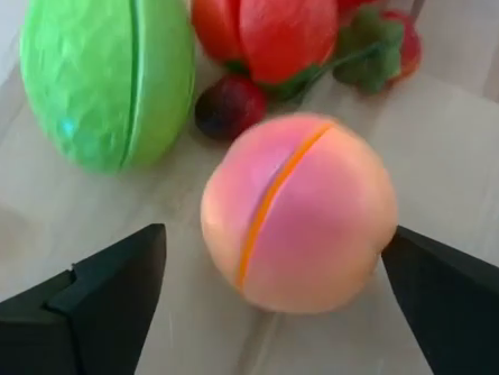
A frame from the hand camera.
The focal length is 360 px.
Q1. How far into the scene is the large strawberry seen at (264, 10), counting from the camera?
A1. It's about 10.2 centimetres away.

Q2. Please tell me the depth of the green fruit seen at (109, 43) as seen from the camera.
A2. I'd estimate 9.3 centimetres.

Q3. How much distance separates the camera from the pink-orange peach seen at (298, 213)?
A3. Somewhere near 8.6 centimetres.

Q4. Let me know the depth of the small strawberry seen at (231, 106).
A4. Roughly 11.2 centimetres from the viewpoint.

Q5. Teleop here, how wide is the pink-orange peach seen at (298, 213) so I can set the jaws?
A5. It's about 4.8 centimetres across.

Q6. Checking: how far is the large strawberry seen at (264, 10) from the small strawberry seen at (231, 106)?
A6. roughly 2.9 centimetres

